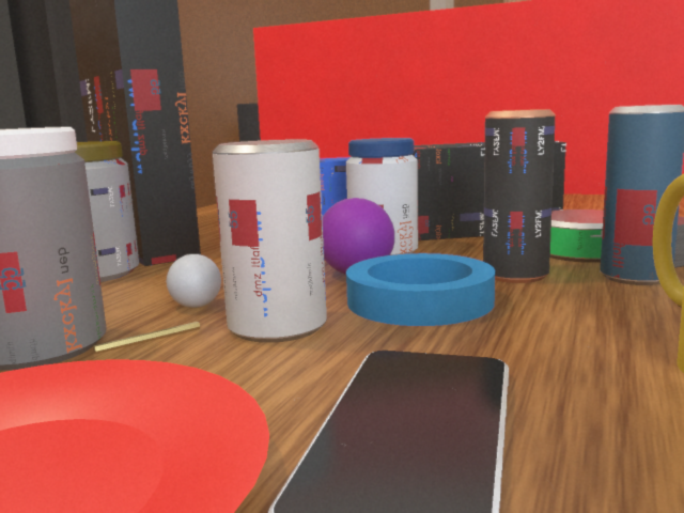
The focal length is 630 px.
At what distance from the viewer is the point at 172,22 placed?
581 mm

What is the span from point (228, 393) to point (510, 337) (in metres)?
0.184

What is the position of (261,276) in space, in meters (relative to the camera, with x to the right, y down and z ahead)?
(-0.049, 0.012, 0.380)

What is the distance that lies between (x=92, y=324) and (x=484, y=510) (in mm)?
271

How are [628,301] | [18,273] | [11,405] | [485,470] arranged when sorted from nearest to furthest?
1. [485,470]
2. [11,405]
3. [18,273]
4. [628,301]

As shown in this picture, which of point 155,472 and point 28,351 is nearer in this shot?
point 155,472

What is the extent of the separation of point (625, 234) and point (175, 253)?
406 mm

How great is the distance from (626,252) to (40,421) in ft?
1.347

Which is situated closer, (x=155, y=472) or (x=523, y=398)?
(x=155, y=472)

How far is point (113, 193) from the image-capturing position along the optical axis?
547 mm

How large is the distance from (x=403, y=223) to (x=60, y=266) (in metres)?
0.317

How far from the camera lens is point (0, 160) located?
1.113 ft

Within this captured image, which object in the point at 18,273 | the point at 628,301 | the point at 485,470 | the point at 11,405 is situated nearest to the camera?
the point at 485,470

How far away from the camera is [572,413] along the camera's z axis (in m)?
0.290

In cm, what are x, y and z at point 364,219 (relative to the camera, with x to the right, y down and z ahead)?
(1.9, -3.0, 50.9)

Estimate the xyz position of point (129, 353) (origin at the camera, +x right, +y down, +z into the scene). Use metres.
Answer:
(-0.130, 0.059, 0.385)

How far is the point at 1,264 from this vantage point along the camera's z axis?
34.6 centimetres

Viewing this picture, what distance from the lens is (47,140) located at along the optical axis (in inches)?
13.87

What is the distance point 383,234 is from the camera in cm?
51.3

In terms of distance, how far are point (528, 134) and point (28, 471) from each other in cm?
38.7

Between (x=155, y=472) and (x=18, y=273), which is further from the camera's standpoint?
(x=18, y=273)

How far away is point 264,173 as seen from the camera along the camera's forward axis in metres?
0.365

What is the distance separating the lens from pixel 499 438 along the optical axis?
10.04 inches
